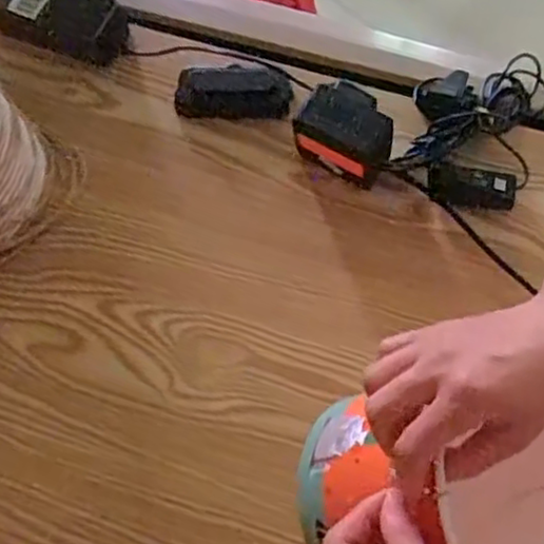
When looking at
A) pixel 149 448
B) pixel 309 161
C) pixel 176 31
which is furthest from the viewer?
pixel 176 31

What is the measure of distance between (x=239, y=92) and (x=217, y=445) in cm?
31.7

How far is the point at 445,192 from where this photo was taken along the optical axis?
0.615m

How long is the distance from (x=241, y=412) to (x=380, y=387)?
235mm

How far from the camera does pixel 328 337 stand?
607 mm

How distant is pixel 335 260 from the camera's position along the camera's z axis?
0.627m

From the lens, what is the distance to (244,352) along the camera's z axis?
0.605 metres

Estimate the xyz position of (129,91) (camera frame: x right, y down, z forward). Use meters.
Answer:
(-0.139, -0.178, 0.697)

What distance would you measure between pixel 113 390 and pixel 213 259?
134 millimetres

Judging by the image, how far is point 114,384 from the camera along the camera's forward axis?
611 mm

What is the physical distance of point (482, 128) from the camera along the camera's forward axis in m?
0.623

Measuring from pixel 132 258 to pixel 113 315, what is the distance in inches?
2.05

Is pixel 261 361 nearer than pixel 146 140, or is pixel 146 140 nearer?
pixel 261 361

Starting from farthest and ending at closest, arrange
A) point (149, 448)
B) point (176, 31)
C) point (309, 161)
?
point (176, 31) > point (309, 161) > point (149, 448)

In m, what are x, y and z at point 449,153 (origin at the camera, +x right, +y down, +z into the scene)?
(0.158, -0.105, 0.612)

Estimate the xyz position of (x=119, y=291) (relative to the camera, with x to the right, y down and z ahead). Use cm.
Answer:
(-13.0, 1.5, 63.7)

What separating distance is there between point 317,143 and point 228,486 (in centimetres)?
28.7

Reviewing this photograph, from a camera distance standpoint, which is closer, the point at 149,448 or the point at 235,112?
the point at 149,448

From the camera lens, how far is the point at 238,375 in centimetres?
59.9

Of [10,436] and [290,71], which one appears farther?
[290,71]

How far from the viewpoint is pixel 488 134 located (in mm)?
621

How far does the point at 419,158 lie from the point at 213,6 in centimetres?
28.9

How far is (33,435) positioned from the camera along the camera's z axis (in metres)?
0.603
